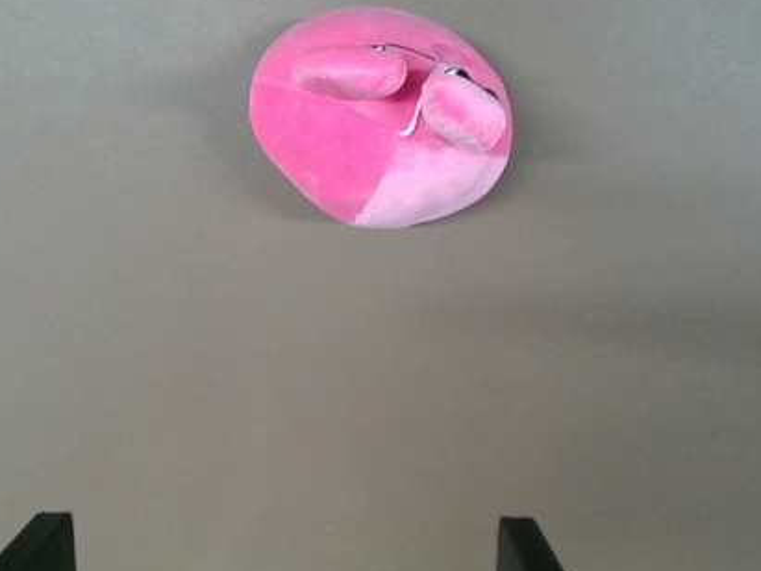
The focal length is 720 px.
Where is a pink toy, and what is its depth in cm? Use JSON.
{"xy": [382, 112], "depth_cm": 43.0}
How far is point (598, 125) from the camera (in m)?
0.569
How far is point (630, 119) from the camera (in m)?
0.566
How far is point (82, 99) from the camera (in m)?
0.594
